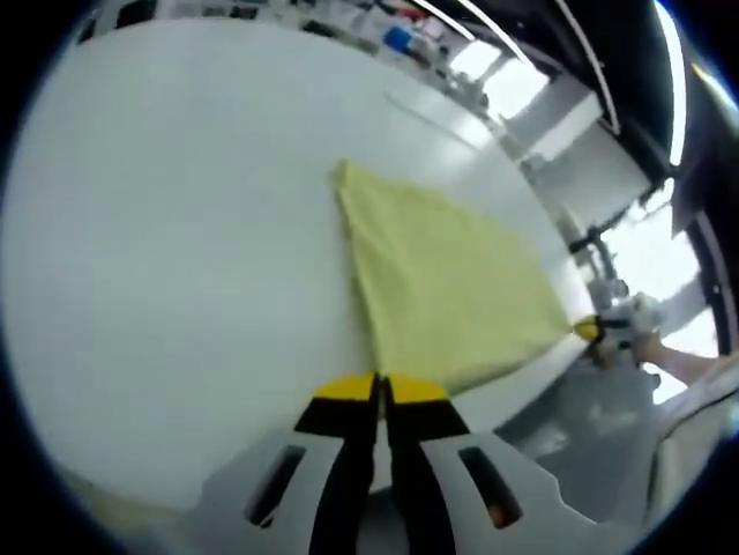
Question: So how far away from us is the spot at <389, 116> in this picture?
Answer: 15.0 in.

Question: the depth at the yellow garment at <445, 283>?
Answer: 8.5 in.

Question: Can you tell if the spot at <445, 335> is closer to the camera than the white table at <174, 266>? Write 1 for yes and 0 for no.
Answer: 0

Question: Compute the depth difference, the spot at <217, 108> minus the spot at <396, 402>.
Answer: 3.7 in.

Question: Give me the depth of the spot at <559, 112>.
Answer: 106.9 in.

Question: What depth would a depth sensor at the camera report for the spot at <484, 459>?
Answer: 2.2 in.

Question: The spot at <471, 67> — depth?
Answer: 193.4 in.

Question: Find the distance between the yellow garment at <445, 283> and the white table at <174, 266>.
Answer: 8.3 in.

